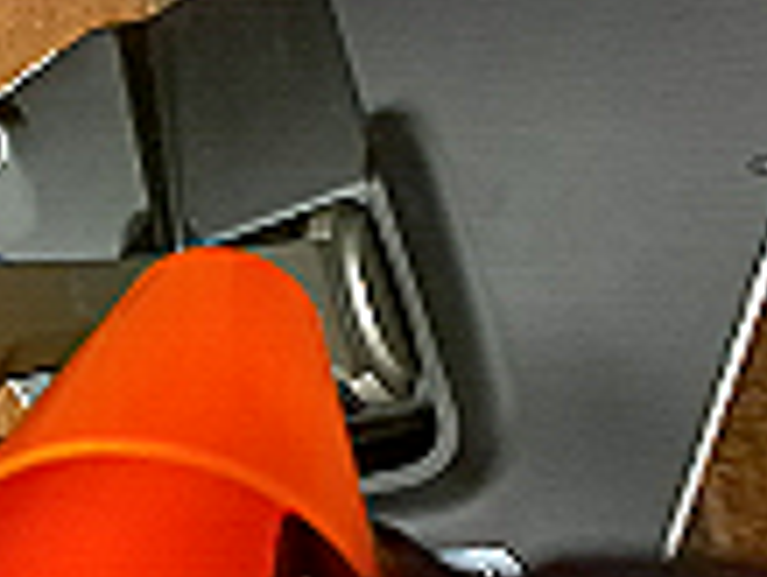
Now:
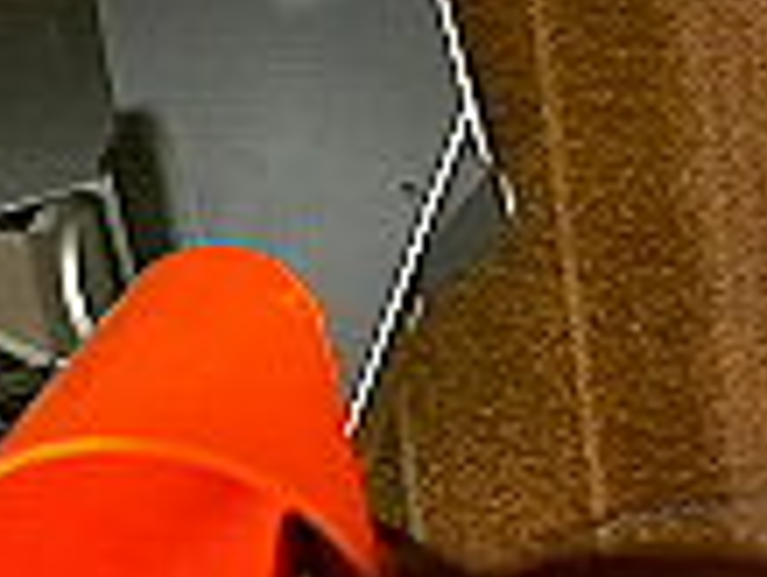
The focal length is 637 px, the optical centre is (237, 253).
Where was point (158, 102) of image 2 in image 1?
[415, 98]
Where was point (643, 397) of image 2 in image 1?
out of view
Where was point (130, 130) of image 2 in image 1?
[385, 130]
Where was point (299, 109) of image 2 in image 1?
[595, 84]
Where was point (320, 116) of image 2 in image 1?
[625, 89]
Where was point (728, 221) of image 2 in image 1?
out of view
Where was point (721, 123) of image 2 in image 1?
out of view
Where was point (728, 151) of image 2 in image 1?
out of view
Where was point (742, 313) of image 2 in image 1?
out of view
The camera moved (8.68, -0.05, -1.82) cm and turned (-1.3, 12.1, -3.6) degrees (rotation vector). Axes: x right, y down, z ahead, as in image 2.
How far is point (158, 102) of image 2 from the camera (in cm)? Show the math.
Same point in image 1: (415, 98)
Lens distortion: small
Without the rotation = (415, 98) rotated by (1.3, -12.1, 3.6) degrees = (286, 96)
Parallax in x = 286 − 158 = 128 px
Pixels from centre = 286 − 237 = 49 px
Depth = (focal length × move right − pixels from centre × move ahead) ÷ parallax = (637 × 8.68 − 49 × (-1.82)) ÷ 128 = (5529.16 − (-89.18)) ÷ 128 = 5618.34 ÷ 128 = 43.9 cm
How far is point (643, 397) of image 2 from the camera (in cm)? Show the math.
Same point in image 1: out of view, so can't triangulate
Depth by eye ≈ 62.0 cm
